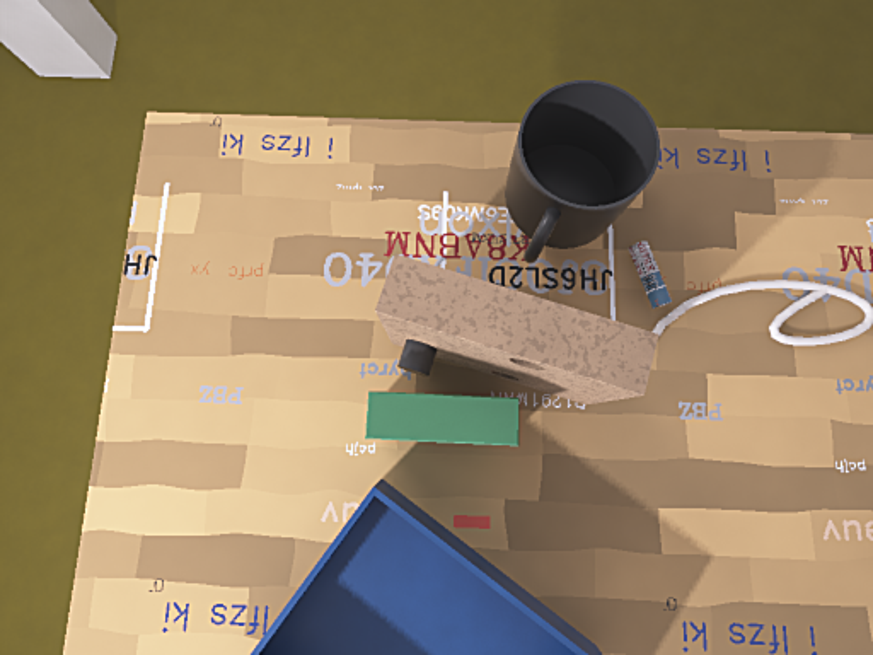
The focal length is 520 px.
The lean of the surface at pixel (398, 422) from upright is 90 deg.
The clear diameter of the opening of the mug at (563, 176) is 9 cm.
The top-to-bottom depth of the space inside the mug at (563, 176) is 7 cm.
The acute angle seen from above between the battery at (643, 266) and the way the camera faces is 18 deg.
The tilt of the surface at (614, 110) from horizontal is 90 deg.
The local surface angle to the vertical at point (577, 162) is 90 deg.
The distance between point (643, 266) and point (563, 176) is 10 cm.
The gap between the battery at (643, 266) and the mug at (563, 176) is 2 cm.
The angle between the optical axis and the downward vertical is 11 deg.
